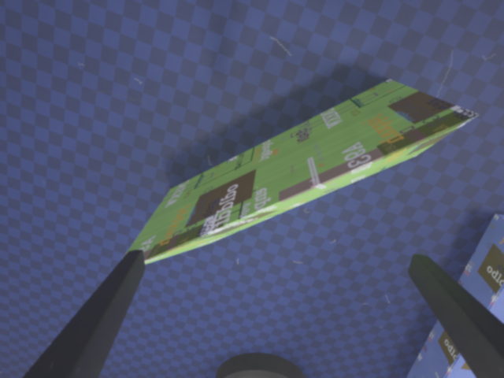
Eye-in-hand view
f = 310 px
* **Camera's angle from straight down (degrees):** 27
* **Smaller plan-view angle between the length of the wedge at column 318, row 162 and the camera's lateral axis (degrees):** 29
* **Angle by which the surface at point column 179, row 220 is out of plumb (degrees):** 0
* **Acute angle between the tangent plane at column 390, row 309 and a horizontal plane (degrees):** 0
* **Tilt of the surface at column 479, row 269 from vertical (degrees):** 0
